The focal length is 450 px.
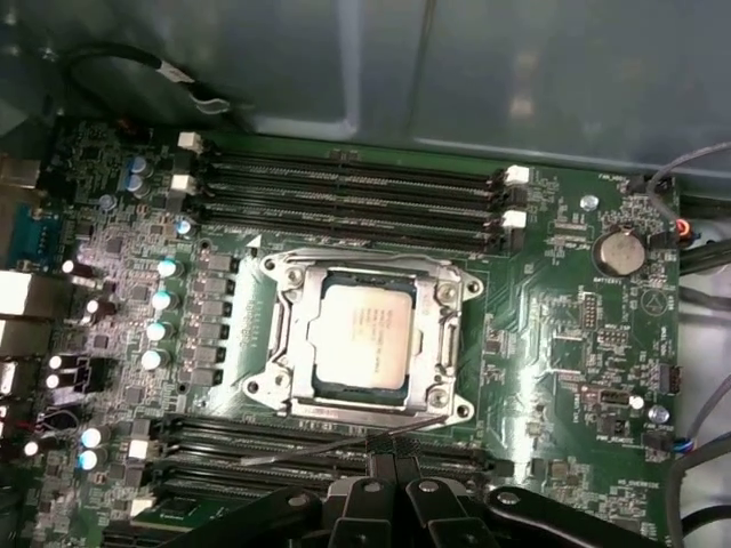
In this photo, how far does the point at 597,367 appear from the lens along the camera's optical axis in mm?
203

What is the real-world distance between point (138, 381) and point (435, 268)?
0.144m

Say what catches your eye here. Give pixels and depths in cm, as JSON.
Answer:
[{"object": "green motherboard", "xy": [571, 341], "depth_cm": 20.5}, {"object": "square silvery-grey cpu", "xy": [362, 338], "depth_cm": 19.7}, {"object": "closed silver frame cpu cover", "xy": [442, 341], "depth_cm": 19.9}]

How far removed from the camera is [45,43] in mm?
163

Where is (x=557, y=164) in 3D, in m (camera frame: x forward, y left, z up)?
(0.216, -0.093, 0.055)

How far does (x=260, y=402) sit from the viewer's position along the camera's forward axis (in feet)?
0.660

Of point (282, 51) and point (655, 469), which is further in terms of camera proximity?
point (655, 469)

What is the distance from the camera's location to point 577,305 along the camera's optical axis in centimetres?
20.7

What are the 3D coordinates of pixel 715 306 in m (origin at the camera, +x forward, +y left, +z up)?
(0.222, -0.174, -0.013)

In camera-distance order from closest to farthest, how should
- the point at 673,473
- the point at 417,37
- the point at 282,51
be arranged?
the point at 417,37, the point at 282,51, the point at 673,473

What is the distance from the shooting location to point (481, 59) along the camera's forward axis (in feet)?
0.487

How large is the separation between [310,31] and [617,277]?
169 millimetres

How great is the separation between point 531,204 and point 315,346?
0.396 feet

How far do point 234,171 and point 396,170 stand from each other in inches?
3.00

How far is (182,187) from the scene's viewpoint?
0.641ft

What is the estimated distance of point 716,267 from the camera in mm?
226

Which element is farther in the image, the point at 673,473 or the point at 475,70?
the point at 673,473

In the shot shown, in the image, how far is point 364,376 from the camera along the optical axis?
195 mm
